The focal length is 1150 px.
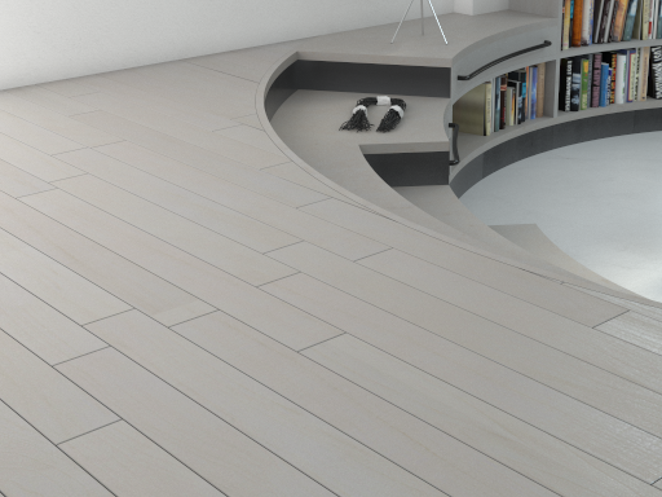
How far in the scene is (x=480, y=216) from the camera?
16.5 ft

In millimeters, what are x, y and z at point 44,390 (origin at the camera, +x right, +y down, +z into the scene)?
(-537, 265, 2199)

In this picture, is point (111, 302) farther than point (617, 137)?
No

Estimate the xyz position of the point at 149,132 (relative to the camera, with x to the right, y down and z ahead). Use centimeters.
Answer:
(-60, -39, 384)

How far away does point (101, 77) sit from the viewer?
15.1 feet

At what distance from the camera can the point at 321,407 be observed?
2113 mm

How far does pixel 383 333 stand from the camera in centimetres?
239

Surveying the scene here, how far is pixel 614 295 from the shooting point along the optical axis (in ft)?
8.32

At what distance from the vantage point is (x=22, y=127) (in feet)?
12.9

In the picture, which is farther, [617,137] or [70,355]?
[617,137]

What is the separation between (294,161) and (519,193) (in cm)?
205

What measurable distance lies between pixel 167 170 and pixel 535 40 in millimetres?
2757

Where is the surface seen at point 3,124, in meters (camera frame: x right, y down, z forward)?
(-1.12, -0.42, 3.96)

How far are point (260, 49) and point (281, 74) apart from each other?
313mm

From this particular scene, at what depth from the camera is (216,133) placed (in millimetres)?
3808

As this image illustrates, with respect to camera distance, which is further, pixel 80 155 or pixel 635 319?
pixel 80 155

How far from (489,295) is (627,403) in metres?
0.53

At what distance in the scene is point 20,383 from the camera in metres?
2.23

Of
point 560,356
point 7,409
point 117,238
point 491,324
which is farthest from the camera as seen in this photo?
point 117,238

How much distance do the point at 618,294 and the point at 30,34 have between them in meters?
2.77

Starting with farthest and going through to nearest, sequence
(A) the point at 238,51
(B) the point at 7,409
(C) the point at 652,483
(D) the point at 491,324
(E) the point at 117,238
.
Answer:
1. (A) the point at 238,51
2. (E) the point at 117,238
3. (D) the point at 491,324
4. (B) the point at 7,409
5. (C) the point at 652,483

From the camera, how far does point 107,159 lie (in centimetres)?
356

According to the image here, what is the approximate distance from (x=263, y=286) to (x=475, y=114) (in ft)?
10.4
